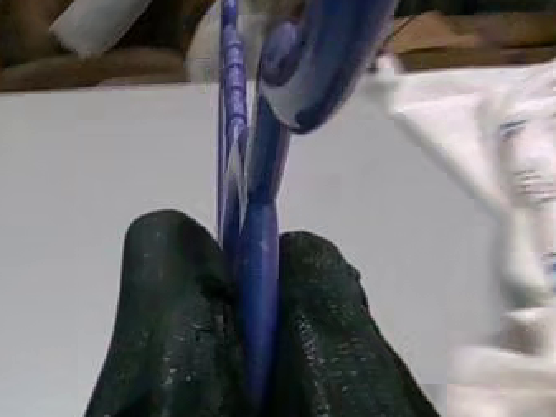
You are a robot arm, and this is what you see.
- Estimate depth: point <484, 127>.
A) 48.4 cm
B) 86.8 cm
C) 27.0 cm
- A
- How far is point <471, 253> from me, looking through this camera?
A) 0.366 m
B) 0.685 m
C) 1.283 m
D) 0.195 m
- A
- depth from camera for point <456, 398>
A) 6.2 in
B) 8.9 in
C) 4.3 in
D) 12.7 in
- B
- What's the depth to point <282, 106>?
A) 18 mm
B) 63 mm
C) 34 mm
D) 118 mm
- B
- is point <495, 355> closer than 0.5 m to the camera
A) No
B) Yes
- B
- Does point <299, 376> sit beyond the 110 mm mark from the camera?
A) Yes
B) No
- B
